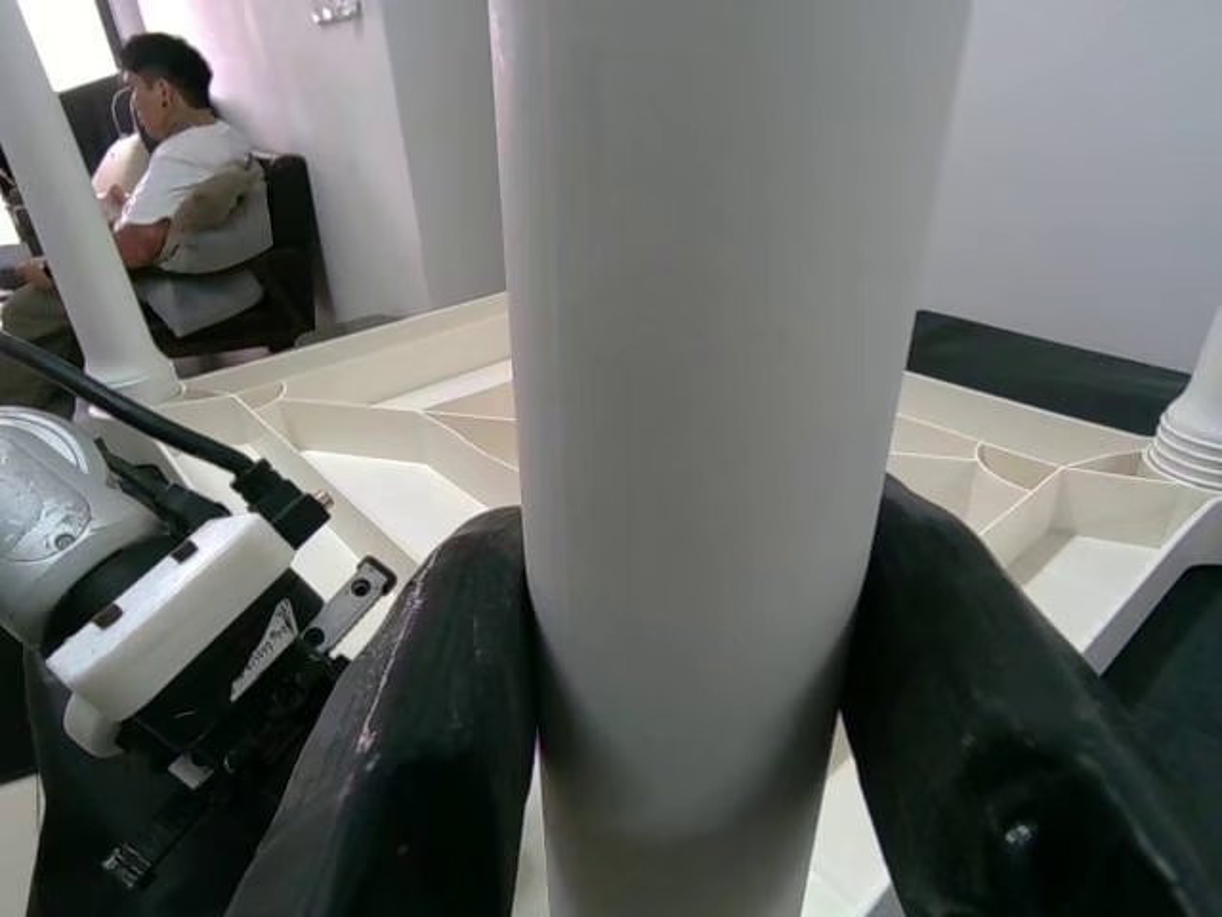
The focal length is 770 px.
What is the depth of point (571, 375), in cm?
6.1
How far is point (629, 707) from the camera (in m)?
0.07
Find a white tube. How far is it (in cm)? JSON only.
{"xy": [125, 362], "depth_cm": 50.0}
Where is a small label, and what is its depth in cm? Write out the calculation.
Position in the image: (281, 629)
Opposite edges: (247, 691), (292, 611)
Span in the image = sqrt((292 - 247)^2 + (691 - 611)^2) = 92 px
Physical span: about 2.3 cm
Depth = focal length * physical span / span in the image = 770 * 2.3 / 92 = 19.2 cm
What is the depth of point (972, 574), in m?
0.07
